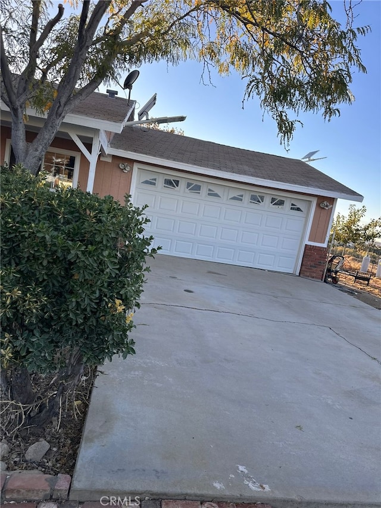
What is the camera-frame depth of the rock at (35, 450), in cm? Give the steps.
Edge pixels: (44, 440), (28, 461)
Real size across the line of sight: about 16.6 cm
Size in pixels = sqrt((44 - 28)^2 + (461 - 440)^2) = 26 px
Focal length: about 370 px
Distance from the camera = focal length * real size / size in pixels = 370 * 16.6 / 26 = 236.2 cm
